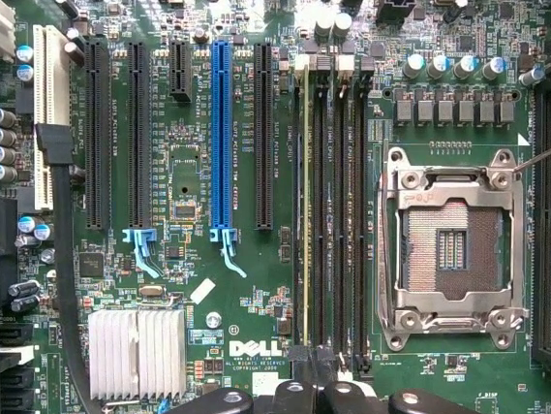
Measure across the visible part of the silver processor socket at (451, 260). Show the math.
Physical size ≈ 8.3 cm
Edge pixels: (450, 167), (452, 333)
Apparent size = √((452 - 450)² + (333 - 167)²) = 166 px
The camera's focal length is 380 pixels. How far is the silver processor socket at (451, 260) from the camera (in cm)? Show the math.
Distance = focal length · physical size / apparent size = 380 · 8.3 / 166 = 19.0 cm
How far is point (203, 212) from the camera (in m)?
0.19
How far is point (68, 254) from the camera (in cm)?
18.4
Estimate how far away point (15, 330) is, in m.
0.18
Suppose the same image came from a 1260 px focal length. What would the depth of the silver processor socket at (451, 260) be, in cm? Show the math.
Distance = focal length · physical size / apparent size = 1260 · 8.3 / 166 = 63.0 cm
